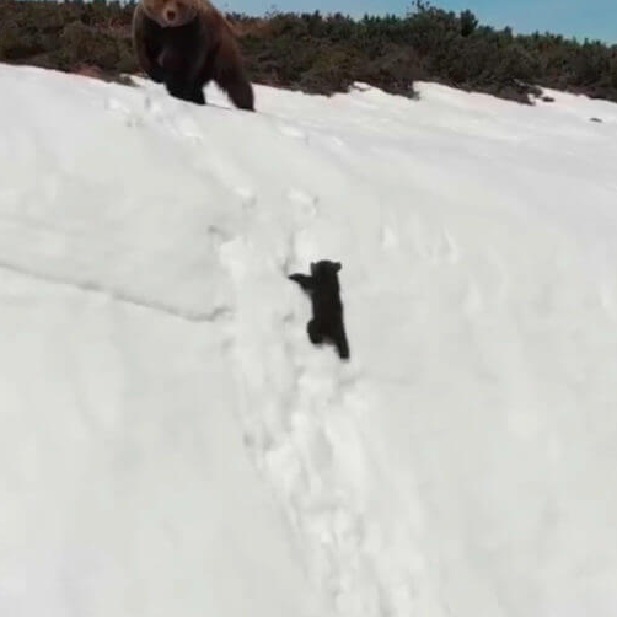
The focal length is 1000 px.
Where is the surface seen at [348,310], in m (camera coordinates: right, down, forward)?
(0.20, 0.01, 5.05)

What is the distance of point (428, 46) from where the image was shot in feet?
59.4

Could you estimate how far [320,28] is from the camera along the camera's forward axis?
733 inches

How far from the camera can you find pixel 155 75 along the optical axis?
7.60 metres

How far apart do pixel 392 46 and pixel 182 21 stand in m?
11.2

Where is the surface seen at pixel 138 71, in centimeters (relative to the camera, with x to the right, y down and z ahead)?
(-219, -305, 1286)

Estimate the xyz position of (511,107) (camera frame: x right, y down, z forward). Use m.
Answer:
(3.07, -3.03, 15.18)

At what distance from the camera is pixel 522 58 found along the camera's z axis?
18.5 m

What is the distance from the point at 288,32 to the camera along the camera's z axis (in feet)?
59.0

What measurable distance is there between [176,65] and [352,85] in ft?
24.0

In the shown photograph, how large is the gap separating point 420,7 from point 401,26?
2.40 meters

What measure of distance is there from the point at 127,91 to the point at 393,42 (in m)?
13.4

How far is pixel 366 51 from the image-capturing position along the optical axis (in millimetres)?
17088

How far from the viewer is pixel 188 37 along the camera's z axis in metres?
7.31

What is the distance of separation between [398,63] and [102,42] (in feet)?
15.8

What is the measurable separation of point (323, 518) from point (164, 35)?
445 cm

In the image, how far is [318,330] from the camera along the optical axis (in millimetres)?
4885

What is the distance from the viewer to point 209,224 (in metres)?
4.91
